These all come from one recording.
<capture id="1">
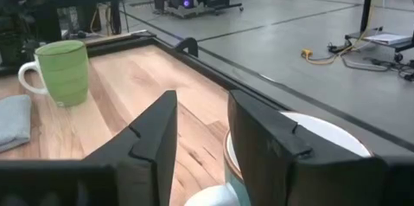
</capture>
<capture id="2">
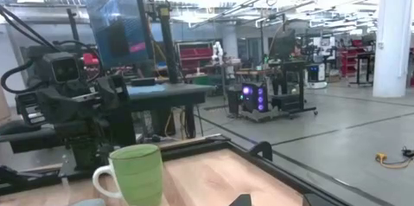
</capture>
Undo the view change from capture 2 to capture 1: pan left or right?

left

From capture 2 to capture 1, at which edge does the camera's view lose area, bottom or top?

top

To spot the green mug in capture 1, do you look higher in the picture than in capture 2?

yes

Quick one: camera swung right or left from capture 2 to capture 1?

right

